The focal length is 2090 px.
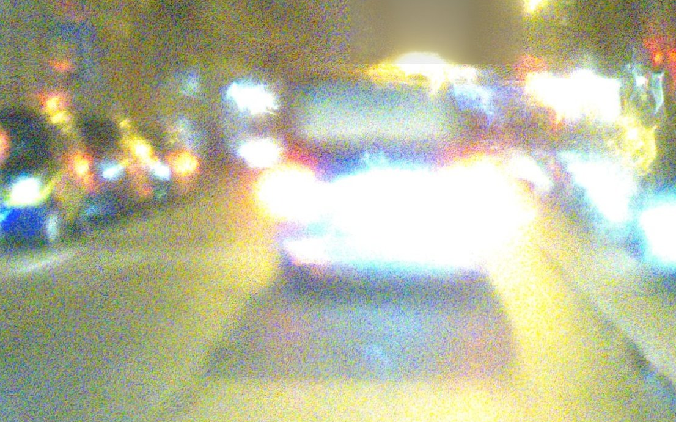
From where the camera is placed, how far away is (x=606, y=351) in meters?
14.2

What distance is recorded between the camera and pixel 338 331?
50.7 ft

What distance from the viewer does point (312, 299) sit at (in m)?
17.8

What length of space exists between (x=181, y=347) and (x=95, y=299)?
3930 millimetres

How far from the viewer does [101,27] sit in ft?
151

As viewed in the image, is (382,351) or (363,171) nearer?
(382,351)

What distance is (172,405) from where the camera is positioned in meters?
11.7

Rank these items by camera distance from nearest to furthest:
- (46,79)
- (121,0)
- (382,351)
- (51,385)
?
(51,385), (382,351), (46,79), (121,0)

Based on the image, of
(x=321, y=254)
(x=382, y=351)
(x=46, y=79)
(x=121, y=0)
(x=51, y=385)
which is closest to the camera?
(x=51, y=385)

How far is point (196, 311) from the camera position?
16.8 meters

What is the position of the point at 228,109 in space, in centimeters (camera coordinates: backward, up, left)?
(-6875, 333, 359)

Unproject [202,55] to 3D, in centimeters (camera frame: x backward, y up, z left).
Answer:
(-6860, 504, 445)

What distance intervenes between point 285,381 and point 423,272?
5206mm

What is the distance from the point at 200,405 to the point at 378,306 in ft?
20.3

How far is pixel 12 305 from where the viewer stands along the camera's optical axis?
17508 mm

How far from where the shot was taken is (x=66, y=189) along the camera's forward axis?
81.5ft

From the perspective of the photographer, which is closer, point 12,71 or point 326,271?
point 326,271

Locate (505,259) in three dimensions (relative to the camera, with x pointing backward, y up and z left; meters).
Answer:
(-17.78, -0.41, -1.43)

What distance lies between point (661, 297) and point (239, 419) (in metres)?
7.80

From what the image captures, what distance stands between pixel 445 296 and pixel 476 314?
1.70 ft

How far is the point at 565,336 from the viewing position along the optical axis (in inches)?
595

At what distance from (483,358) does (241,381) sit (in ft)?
6.21

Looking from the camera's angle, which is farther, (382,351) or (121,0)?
(121,0)
